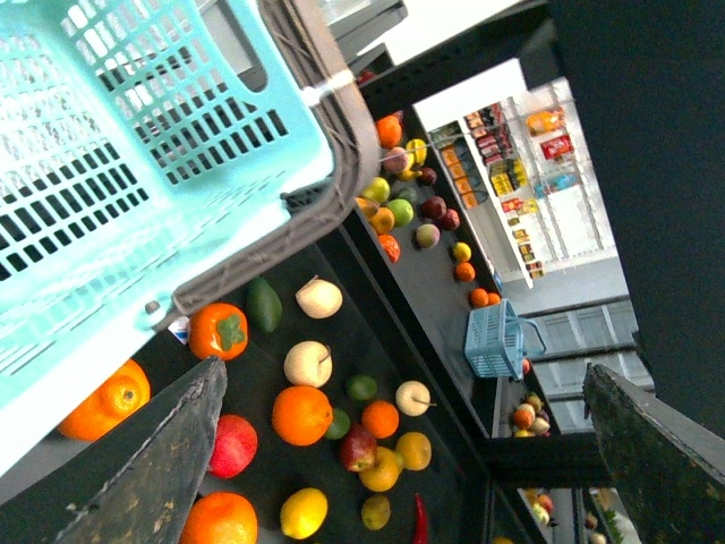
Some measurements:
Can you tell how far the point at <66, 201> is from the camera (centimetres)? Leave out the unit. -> 39.8
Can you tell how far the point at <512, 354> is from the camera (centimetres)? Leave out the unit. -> 167.4
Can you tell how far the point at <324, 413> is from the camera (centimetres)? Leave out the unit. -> 72.8
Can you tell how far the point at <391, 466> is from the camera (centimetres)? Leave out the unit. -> 89.4
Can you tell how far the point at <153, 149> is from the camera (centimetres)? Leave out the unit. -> 46.2
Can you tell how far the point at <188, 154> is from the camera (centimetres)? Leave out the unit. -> 45.0
